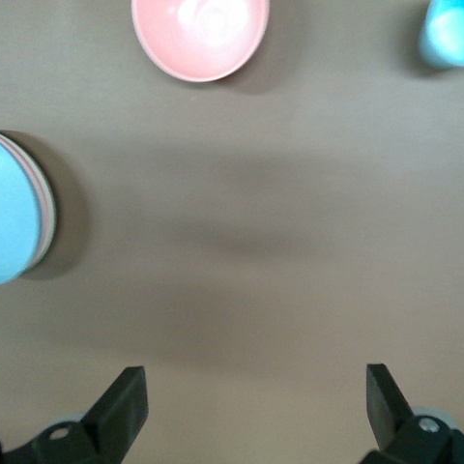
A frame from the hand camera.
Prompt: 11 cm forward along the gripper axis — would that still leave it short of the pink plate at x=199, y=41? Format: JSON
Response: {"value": true}

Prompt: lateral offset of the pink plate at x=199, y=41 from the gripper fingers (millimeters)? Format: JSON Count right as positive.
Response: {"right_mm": -77}

